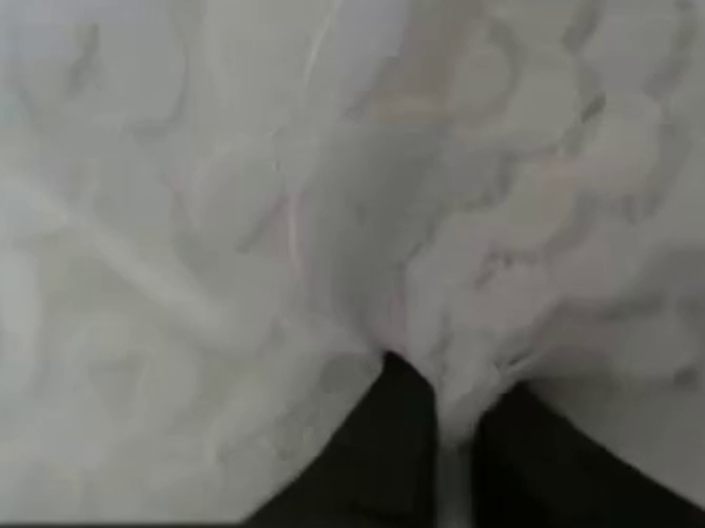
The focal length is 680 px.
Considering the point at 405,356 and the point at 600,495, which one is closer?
the point at 600,495

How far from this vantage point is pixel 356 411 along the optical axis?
0.081m

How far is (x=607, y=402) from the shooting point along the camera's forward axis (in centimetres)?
9.8

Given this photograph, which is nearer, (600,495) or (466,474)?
(600,495)

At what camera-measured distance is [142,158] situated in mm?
106

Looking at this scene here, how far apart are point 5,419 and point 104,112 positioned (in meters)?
0.057

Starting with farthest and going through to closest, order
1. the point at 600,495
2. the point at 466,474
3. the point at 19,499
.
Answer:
the point at 19,499
the point at 466,474
the point at 600,495

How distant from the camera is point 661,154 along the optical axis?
89 millimetres

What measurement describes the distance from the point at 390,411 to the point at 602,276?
0.118ft

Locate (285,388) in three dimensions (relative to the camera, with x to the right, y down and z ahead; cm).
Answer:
(-1.0, 2.0, 10.7)

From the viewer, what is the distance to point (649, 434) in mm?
98

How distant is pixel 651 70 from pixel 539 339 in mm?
39

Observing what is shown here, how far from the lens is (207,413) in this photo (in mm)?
111

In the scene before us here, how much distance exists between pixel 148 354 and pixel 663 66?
8.8 centimetres

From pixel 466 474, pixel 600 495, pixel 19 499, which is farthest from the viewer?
pixel 19 499

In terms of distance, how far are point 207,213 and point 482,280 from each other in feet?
0.141

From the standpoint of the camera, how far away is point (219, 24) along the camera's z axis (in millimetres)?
99

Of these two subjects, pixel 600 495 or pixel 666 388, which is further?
pixel 666 388

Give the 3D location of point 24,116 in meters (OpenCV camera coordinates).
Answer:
(-0.052, -0.023, 0.109)

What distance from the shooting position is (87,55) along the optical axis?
0.104m

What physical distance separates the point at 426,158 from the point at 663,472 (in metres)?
0.058

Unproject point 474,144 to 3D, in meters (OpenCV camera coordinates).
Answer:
(0.017, -0.017, 0.094)

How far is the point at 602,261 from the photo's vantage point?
0.303ft
